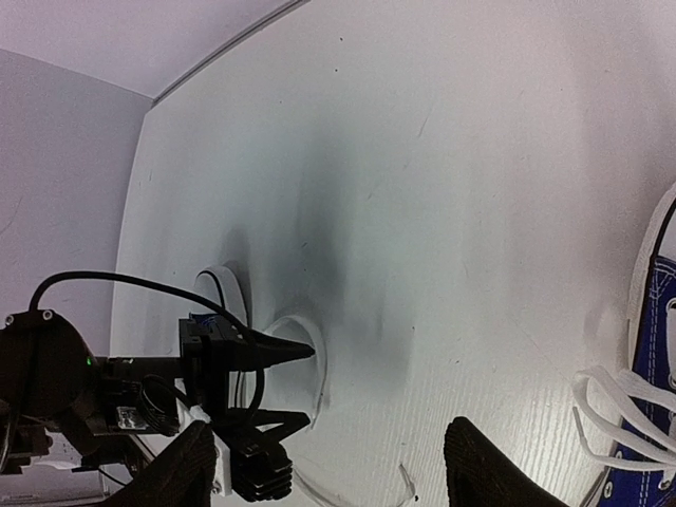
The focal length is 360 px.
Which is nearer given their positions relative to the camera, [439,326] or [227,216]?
[439,326]

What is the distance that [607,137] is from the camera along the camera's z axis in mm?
178

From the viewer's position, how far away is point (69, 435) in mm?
170

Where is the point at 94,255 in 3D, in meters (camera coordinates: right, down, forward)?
(-0.550, 0.002, 0.729)

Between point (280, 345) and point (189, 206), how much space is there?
337mm

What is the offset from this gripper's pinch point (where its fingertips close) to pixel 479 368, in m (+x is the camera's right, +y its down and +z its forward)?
(0.096, 0.024, 0.127)

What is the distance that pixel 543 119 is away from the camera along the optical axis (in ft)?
0.685

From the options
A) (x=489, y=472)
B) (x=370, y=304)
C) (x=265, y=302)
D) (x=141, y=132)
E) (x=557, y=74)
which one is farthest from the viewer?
(x=141, y=132)

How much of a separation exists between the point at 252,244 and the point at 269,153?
0.105 metres

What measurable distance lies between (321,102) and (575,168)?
254mm

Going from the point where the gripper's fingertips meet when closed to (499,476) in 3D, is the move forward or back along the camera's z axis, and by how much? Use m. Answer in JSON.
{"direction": "back", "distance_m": 0.033}

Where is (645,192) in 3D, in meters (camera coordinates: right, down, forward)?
(0.191, -0.037, 0.160)

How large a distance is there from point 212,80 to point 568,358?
1.997 feet

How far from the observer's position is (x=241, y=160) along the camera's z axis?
436 mm

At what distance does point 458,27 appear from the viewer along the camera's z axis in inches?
10.15

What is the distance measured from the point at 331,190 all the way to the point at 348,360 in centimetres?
15.1

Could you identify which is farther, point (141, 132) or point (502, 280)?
point (141, 132)

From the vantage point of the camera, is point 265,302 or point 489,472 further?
point 265,302

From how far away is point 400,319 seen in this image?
10.45 inches

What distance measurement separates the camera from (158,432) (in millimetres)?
210

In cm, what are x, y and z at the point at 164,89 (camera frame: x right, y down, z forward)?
(-40.6, -40.3, 76.5)

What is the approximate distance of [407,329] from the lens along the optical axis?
0.857ft

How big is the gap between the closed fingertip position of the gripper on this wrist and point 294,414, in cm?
20.7

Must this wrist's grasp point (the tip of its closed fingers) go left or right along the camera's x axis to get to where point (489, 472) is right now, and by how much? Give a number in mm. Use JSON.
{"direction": "right", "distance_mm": 32}

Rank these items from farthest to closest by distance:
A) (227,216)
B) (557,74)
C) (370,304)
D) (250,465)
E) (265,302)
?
(227,216) > (265,302) > (370,304) > (557,74) > (250,465)

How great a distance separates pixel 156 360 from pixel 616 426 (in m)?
0.300

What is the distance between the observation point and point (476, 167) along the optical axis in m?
0.240
